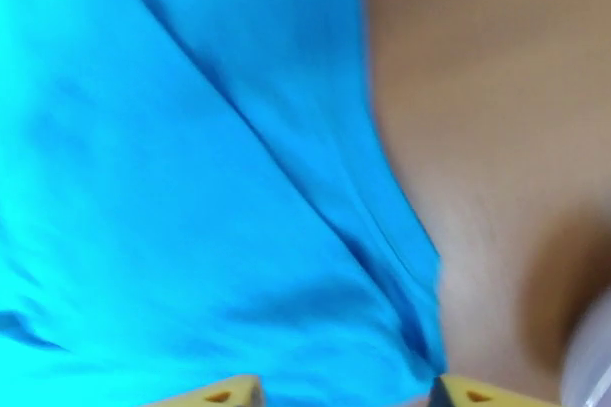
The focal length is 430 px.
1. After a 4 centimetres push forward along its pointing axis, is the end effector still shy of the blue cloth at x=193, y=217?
yes
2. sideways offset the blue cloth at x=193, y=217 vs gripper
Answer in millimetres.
left 74 millimetres
